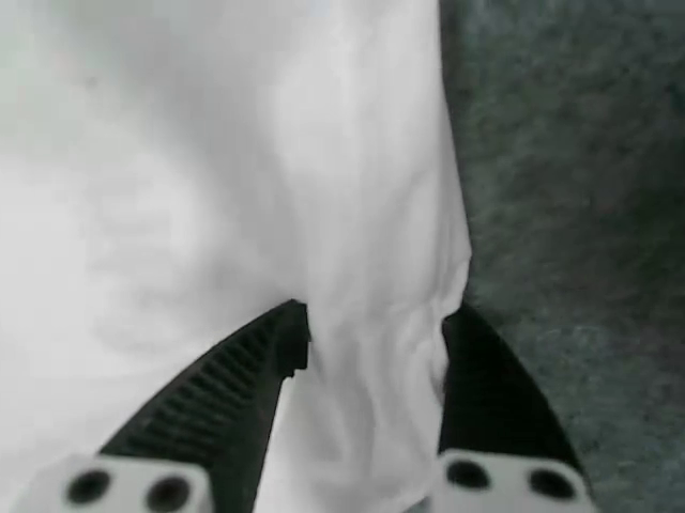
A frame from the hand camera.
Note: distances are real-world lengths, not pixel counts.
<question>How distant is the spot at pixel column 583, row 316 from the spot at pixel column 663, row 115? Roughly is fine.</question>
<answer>roughly 4 cm</answer>
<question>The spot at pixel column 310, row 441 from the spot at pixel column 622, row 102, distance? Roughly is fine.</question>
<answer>I get 11 cm.</answer>
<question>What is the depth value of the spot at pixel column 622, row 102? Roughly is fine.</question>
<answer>Roughly 8 cm.</answer>
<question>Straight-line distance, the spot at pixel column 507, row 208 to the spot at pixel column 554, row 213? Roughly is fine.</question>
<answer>approx 1 cm</answer>
